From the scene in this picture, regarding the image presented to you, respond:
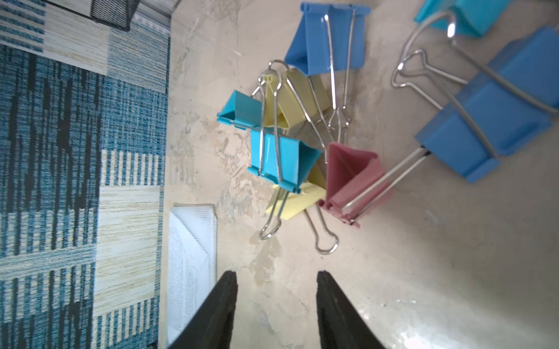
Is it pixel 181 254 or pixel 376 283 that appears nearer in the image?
pixel 376 283

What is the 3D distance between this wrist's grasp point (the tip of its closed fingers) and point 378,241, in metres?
0.075

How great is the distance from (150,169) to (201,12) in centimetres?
32.7

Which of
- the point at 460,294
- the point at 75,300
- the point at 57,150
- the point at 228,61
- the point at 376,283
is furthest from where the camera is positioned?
the point at 75,300

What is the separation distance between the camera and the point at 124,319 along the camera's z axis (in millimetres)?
442

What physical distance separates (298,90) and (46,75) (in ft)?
1.583

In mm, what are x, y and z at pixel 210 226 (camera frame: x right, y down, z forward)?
(-90, 69, 274)

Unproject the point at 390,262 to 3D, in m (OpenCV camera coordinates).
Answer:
(0.072, 0.053, 0.123)

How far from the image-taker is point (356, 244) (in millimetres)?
138

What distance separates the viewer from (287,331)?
0.179 metres

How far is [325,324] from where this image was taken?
83 millimetres

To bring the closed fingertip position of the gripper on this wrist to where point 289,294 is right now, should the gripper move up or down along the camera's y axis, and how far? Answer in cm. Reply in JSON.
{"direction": "down", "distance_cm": 5.3}

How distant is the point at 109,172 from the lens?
41.2cm

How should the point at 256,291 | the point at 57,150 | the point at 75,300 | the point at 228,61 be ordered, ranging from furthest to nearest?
the point at 75,300
the point at 57,150
the point at 228,61
the point at 256,291

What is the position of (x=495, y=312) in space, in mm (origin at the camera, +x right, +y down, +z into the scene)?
(104, 62, 93)

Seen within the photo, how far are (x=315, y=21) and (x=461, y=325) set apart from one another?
16.7 centimetres

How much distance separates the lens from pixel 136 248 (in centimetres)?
45.1

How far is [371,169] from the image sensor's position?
9.1 cm

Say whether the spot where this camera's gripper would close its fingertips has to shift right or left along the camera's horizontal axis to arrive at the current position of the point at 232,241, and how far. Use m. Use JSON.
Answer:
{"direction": "left", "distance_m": 0.054}

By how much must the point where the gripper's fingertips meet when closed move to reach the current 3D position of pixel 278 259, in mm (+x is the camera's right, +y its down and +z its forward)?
(2, 28, 94)

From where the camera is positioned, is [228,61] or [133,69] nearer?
[228,61]

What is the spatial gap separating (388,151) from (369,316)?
0.103 meters

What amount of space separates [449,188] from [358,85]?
82 mm

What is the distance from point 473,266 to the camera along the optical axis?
0.098 meters

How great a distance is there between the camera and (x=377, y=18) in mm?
132

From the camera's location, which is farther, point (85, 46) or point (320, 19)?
point (85, 46)

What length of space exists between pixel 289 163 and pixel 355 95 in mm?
69
